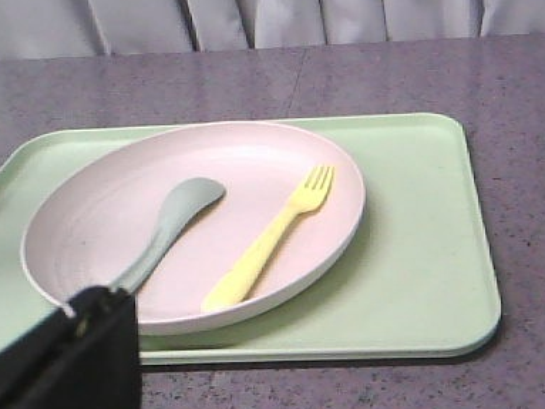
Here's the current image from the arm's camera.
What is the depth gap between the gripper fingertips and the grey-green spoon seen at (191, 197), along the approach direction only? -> ~36.1 cm
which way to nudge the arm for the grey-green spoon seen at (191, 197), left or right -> left
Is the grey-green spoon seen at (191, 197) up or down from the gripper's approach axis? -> down
